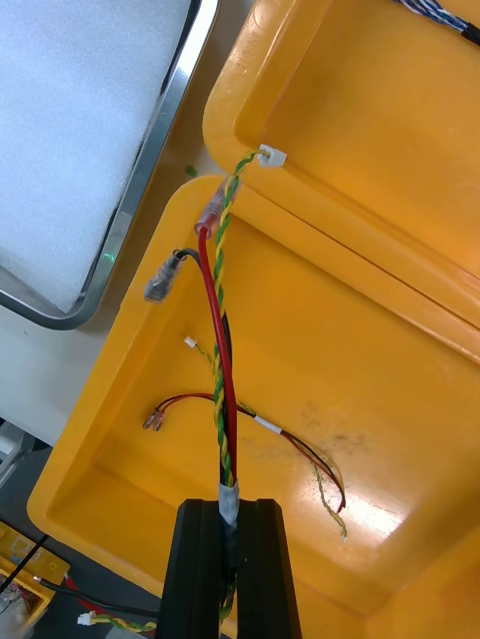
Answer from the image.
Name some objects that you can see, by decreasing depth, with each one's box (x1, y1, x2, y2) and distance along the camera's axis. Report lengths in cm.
yellow plastic bin: [29, 177, 480, 639]; 29.0 cm
metal tray: [0, 0, 219, 329]; 28.0 cm
white foam sheet: [0, 0, 190, 312]; 24.4 cm
yellow plastic bin: [204, 0, 480, 361]; 22.5 cm

